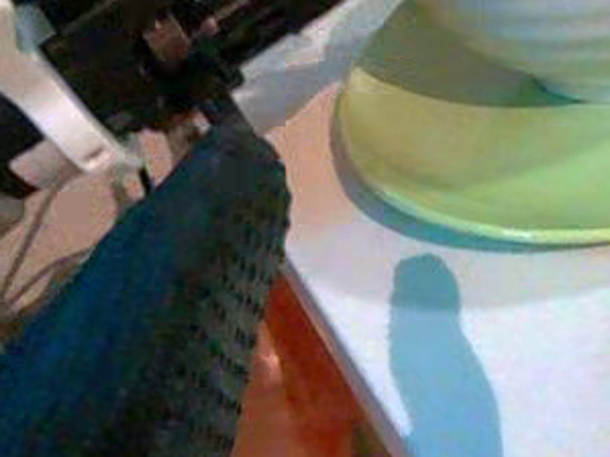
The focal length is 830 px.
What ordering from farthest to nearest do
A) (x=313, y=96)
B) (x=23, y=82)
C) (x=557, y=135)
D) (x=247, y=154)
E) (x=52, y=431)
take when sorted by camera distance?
(x=313, y=96)
(x=557, y=135)
(x=23, y=82)
(x=247, y=154)
(x=52, y=431)

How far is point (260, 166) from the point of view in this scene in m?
0.100

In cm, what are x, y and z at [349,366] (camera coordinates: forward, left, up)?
(22.3, -1.2, -3.6)

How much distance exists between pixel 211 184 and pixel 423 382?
12.8 cm

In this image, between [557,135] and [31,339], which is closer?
[31,339]

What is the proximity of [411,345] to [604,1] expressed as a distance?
0.330 ft

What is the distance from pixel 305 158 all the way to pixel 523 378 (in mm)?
136

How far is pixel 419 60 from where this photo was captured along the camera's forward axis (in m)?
0.315

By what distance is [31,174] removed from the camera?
220 millimetres

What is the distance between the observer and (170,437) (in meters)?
0.070

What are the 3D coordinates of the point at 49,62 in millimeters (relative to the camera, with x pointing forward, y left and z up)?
(191, 57, 38)

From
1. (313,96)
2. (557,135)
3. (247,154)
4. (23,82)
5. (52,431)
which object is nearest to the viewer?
(52,431)

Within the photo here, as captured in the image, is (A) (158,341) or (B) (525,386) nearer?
(A) (158,341)

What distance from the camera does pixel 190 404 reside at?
0.074 m

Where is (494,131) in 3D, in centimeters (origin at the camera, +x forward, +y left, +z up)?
(26.1, -6.1, 3.1)

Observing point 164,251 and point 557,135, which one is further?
point 557,135

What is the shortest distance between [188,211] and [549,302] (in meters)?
0.144

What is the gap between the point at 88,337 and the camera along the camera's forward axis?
0.069 meters

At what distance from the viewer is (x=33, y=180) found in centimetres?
22.3

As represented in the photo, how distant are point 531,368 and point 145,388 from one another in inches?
5.60

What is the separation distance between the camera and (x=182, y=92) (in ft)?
0.727

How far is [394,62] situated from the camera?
31.8 centimetres
